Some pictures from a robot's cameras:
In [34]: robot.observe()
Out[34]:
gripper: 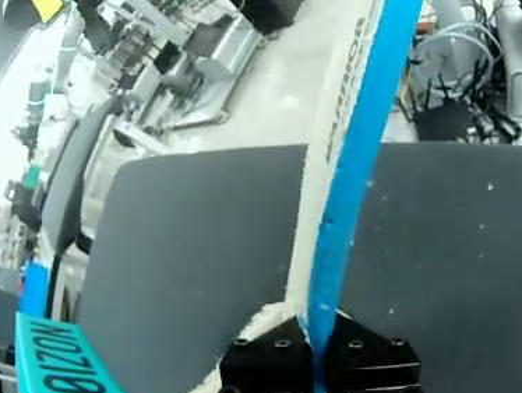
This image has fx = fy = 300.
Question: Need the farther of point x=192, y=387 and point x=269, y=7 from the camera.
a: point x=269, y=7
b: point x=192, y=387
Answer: a

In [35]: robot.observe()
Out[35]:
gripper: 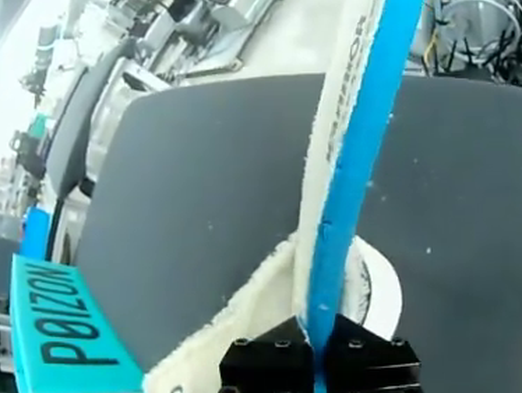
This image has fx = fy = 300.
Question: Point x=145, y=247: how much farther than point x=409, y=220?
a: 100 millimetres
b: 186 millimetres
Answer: b

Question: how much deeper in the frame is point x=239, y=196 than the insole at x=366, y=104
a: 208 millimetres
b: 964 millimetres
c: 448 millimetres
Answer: a

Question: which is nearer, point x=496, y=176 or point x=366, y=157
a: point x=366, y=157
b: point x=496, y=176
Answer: a

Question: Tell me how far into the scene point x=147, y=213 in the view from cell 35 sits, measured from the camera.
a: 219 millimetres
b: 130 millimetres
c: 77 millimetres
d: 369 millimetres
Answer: d

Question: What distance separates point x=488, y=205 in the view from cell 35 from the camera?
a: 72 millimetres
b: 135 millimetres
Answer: b

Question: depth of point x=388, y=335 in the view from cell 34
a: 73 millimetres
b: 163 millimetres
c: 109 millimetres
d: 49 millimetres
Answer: b

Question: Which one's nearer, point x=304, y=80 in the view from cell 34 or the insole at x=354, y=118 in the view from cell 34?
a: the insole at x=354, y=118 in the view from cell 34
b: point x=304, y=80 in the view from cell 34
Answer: a

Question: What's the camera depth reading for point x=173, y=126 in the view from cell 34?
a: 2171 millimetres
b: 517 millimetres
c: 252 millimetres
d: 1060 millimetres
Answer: a

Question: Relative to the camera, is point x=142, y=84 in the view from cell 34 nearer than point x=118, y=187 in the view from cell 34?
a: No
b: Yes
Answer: a

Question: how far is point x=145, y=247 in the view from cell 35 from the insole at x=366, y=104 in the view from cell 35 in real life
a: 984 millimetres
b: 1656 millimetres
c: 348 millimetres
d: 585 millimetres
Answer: c

